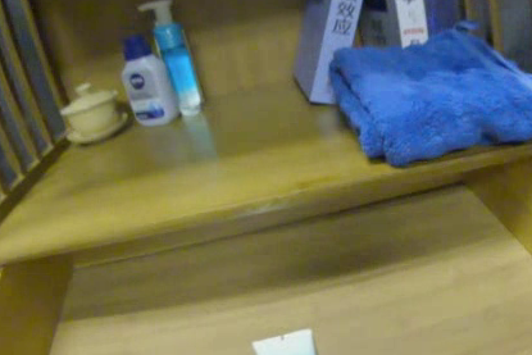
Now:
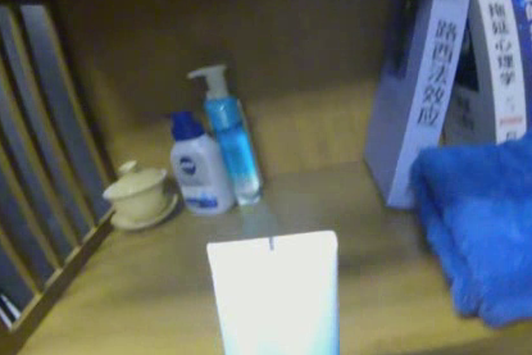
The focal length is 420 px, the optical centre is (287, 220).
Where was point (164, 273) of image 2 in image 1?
[116, 168]
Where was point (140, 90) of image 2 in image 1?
[94, 26]
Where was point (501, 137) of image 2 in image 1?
[406, 43]
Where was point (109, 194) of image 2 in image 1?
[66, 111]
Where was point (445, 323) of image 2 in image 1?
[358, 168]
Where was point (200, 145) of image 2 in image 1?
[148, 62]
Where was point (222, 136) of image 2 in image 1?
[167, 56]
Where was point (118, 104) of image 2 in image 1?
[74, 39]
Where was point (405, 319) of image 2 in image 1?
[325, 169]
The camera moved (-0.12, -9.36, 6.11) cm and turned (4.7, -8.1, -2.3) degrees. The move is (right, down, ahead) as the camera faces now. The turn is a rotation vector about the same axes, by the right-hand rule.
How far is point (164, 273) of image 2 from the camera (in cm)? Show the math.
Same point in image 1: (116, 168)
Lens distortion: too large to triangulate
Estimated depth ≈ 38.9 cm
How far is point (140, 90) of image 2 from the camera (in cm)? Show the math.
Same point in image 1: (94, 26)
Lens distortion: too large to triangulate
Estimated depth ≈ 50.5 cm
